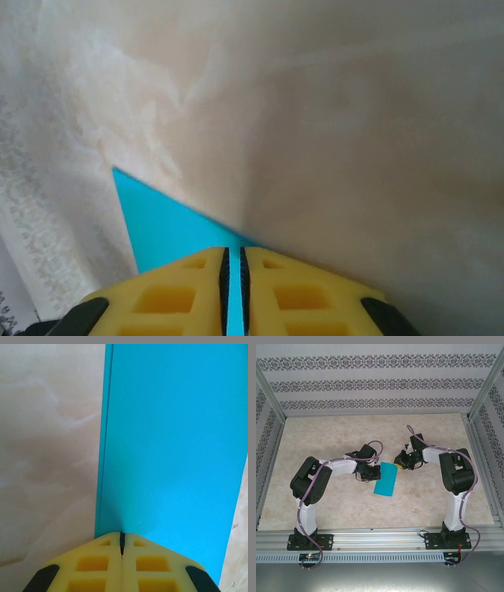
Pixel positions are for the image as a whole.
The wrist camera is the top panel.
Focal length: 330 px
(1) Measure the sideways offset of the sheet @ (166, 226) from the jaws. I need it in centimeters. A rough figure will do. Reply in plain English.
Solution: I'd say 3 centimetres to the left.
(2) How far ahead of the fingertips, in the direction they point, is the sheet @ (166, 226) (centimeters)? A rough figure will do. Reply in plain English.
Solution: About 3 centimetres.
